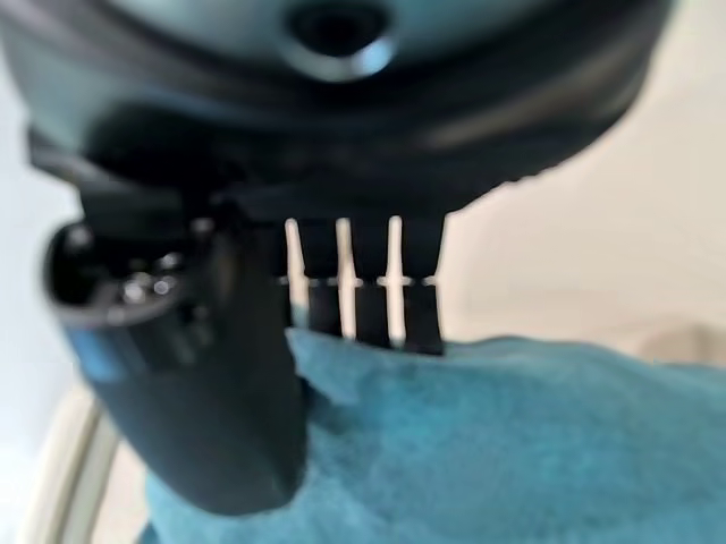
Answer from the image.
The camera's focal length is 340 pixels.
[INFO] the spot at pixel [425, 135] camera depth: 0.053 m
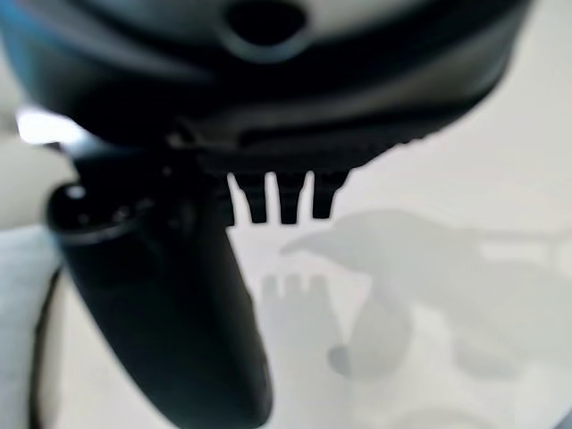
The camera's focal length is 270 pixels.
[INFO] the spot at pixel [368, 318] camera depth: 0.208 m
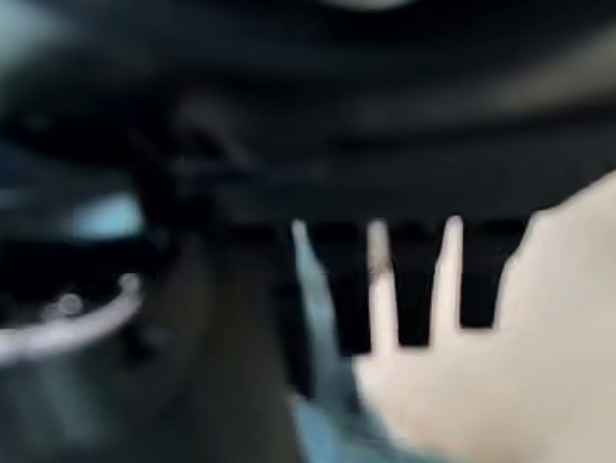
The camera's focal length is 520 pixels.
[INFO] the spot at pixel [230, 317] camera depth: 0.071 m
